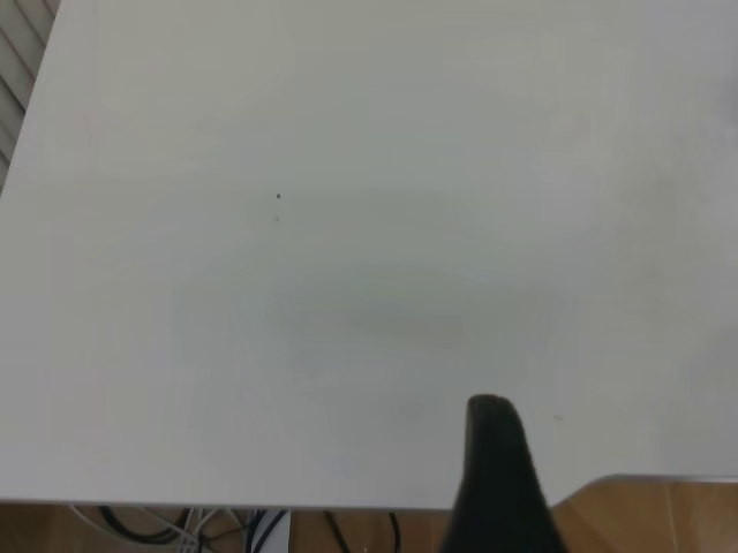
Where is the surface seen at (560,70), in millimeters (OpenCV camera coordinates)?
(156, -182, 603)

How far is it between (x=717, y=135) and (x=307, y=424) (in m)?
0.395

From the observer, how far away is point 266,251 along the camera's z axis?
535 mm

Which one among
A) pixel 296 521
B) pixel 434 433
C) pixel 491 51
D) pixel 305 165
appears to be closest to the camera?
pixel 434 433

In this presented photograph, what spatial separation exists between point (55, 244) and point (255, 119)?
7.29 inches

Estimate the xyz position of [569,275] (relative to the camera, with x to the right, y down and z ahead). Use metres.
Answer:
(0.141, -0.007, 0.519)

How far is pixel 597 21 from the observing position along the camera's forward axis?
2.053 ft

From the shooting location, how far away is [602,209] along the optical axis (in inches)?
21.36

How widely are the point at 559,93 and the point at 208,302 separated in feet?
1.096

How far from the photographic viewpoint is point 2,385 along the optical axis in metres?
0.495

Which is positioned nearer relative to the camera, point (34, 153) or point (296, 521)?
point (34, 153)

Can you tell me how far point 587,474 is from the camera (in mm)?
457

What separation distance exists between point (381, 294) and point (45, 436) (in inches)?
9.73

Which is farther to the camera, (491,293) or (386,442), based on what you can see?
(491,293)

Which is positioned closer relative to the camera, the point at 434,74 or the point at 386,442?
the point at 386,442

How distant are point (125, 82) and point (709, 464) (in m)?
0.540

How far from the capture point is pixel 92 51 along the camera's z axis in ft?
2.056

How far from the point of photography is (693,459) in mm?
460

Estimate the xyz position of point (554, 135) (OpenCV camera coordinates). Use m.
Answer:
(0.143, -0.121, 0.574)

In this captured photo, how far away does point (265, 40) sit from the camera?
627mm

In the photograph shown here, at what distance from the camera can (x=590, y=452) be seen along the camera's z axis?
0.463m

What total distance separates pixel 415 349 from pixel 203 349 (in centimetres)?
15.0

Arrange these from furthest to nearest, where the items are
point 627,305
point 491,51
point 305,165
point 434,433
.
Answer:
point 491,51, point 305,165, point 627,305, point 434,433
